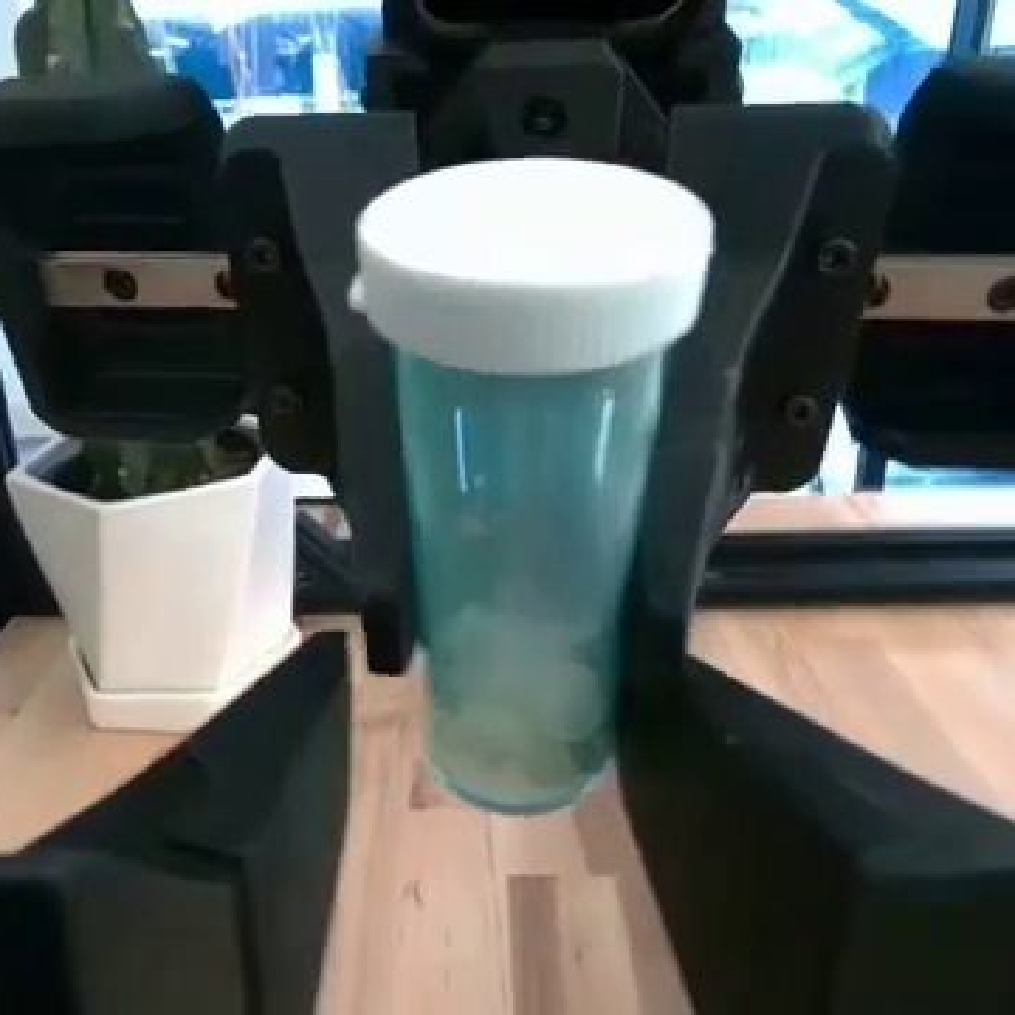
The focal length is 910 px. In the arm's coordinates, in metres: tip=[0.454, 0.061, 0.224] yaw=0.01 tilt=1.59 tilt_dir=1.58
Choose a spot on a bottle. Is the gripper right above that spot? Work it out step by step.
Bottle: pixel (525, 508)
Where the gripper would land: (493, 662)
Gap right in the picture ≈ 0.001 m
Gap up in the picture ≈ -0.017 m (as if seen from straight overhead; perspective puts the point's pixel above the landing spot)
Picture right, in the arm's axes = (cos(yaw), sin(yaw)) = (cos(0.01), sin(0.01)) = (1.000, 0.010)
Picture up, in the arm's axes = (-sin(yaw), cos(yaw)) = (-0.010, 1.000)
Move = gap right · picture right + gap up · picture up = 0.001 · (1.000, 0.010) + (-0.017) · (-0.010, 1.000) = (0.001, -0.017) m
New position = tip + move = (0.454, 0.061) + (0.001, -0.017) = (0.455, 0.044) m
Distance to move = √(0.001² + (-0.017)²) = 0.017 m
Lined up (within 0.02 m)? 0.017 < 0.02, so yes
